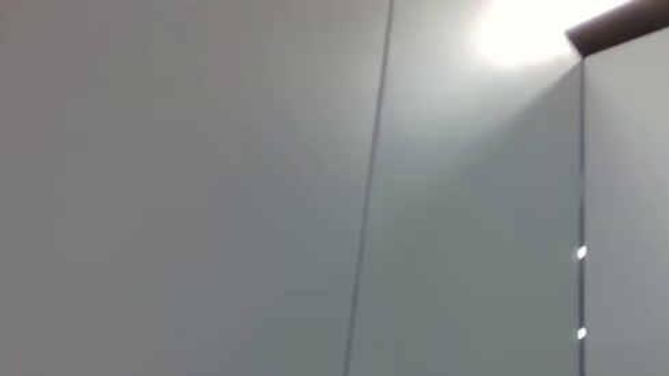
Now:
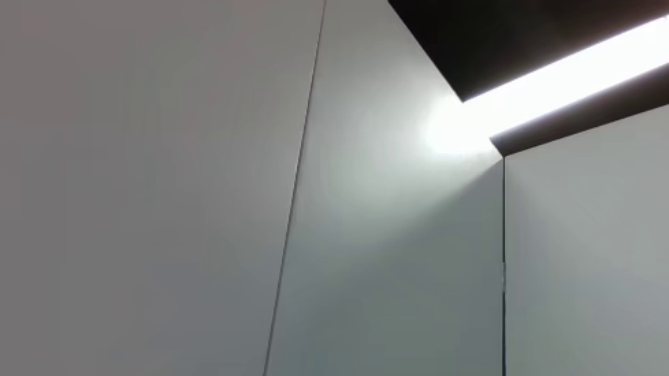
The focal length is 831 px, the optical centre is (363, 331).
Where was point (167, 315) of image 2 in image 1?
[261, 234]
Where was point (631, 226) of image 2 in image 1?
out of view
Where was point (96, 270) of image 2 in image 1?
[196, 193]
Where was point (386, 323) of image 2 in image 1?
[464, 236]
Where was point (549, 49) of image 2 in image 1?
out of view
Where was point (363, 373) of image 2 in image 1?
[442, 286]
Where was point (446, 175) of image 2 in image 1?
[523, 82]
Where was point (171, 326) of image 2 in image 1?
[265, 244]
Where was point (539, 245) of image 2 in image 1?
[618, 151]
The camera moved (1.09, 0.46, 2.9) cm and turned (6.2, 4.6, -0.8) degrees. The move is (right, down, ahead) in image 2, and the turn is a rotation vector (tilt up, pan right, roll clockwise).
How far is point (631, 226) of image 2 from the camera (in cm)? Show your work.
Same point in image 1: out of view, so can't triangulate
Depth ≈ 101.5 cm
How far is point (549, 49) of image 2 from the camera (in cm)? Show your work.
Same point in image 1: out of view, so can't triangulate
Depth ≈ 283.8 cm
